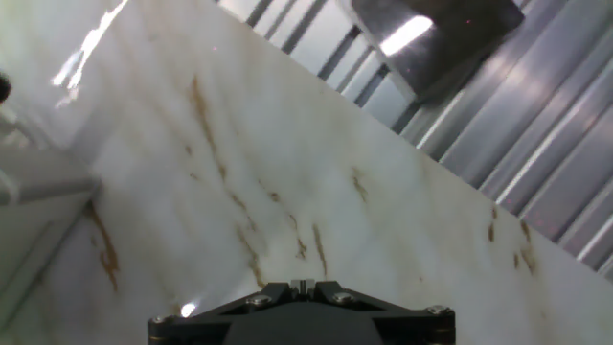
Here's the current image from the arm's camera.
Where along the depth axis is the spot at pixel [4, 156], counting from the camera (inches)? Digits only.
12.9

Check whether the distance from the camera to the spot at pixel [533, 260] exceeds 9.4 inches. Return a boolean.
true

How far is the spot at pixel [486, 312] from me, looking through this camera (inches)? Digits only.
14.4

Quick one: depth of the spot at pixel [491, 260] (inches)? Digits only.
14.3

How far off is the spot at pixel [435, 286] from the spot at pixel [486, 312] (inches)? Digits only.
1.8

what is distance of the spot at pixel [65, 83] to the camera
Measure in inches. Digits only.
16.0

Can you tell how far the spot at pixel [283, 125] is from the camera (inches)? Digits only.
15.0

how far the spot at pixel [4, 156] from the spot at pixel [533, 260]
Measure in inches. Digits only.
16.8

